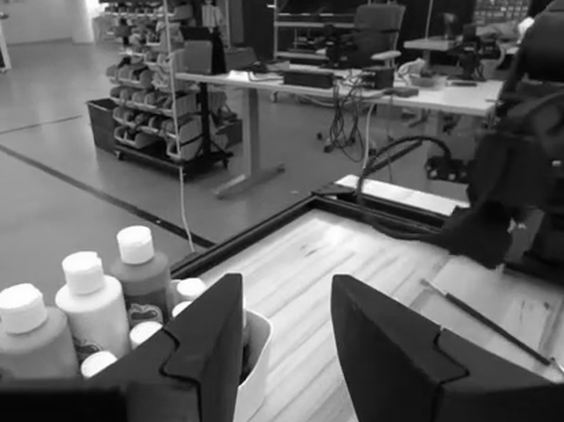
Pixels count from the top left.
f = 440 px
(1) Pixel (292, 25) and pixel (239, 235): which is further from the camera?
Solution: pixel (292, 25)
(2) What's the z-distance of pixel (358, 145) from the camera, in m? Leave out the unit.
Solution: 3.84
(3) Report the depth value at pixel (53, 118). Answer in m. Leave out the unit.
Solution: 4.66
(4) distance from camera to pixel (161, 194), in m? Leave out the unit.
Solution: 2.92
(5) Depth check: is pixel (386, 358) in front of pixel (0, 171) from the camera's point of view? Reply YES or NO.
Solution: YES
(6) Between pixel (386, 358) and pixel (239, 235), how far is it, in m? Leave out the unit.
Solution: 0.60
